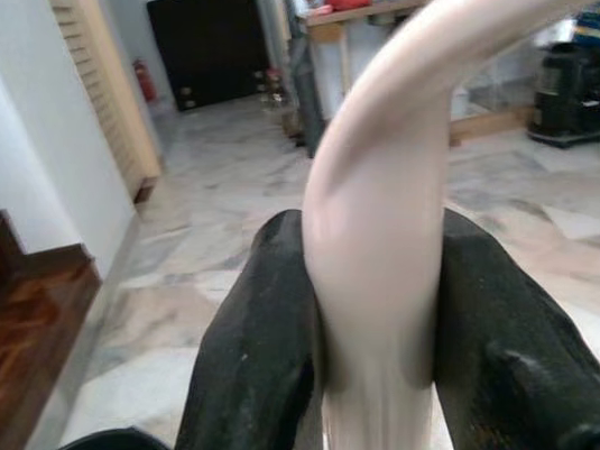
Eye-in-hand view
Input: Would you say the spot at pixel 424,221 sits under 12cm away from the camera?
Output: Yes.
